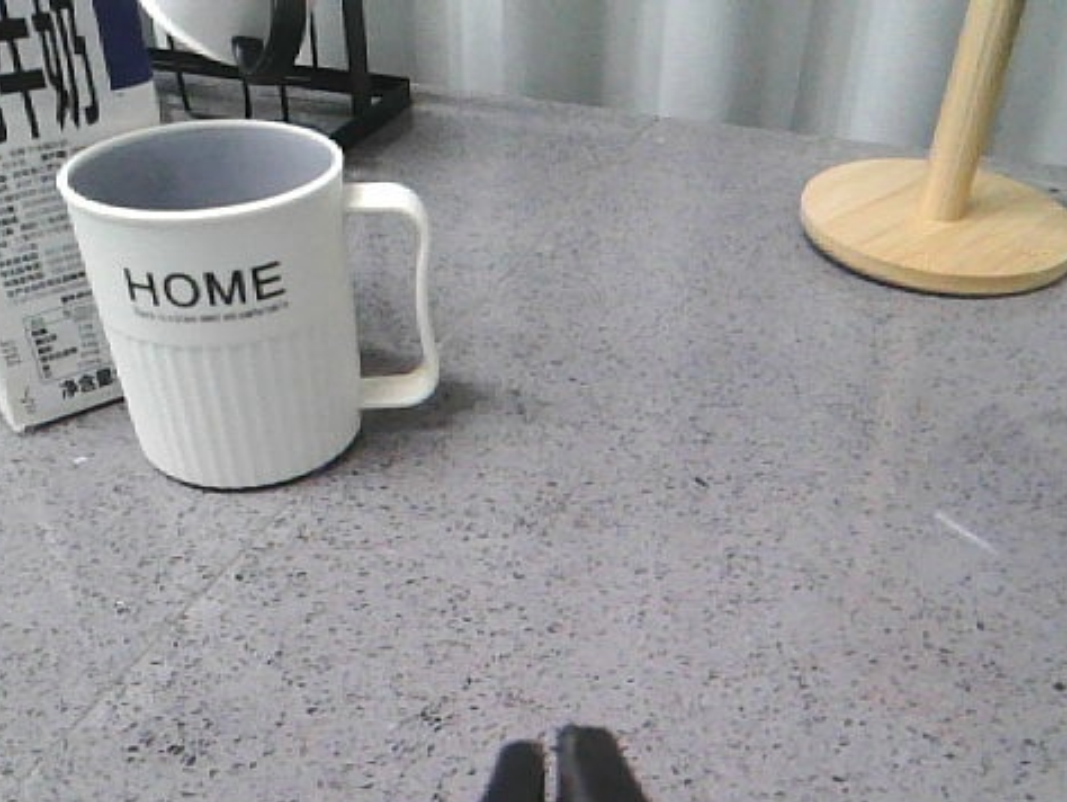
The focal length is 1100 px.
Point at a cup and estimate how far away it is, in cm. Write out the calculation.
Location: (241, 305)
Opposite edges: (214, 119), (324, 465)
Size in the image = sqrt((324 - 214)^2 + (465 - 119)^2) = 363 px
Real size: about 11.4 cm
Distance = focal length * real size / size in the image = 1100 * 11.4 / 363 = 34.5 cm
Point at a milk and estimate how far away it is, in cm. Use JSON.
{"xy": [7, 203], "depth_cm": 34.1}
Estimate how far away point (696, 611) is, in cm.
31.5
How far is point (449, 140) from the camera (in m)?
0.637
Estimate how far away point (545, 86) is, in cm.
69.5
